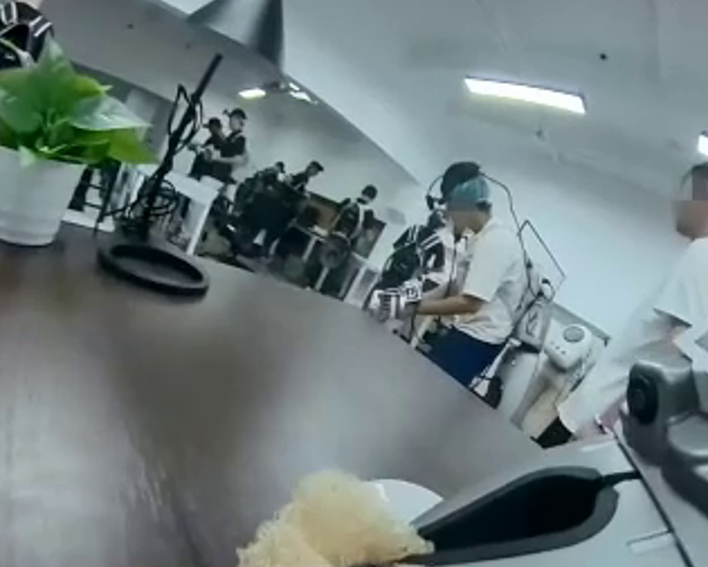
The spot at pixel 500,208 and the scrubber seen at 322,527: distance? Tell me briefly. 13.3 ft or so.
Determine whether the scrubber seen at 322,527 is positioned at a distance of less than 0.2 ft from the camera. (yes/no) No
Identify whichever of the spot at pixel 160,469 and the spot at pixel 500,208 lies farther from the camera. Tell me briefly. the spot at pixel 500,208
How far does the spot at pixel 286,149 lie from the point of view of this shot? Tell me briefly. Around 13.8 ft.
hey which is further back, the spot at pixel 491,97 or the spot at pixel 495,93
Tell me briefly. The spot at pixel 491,97, it's more distant.
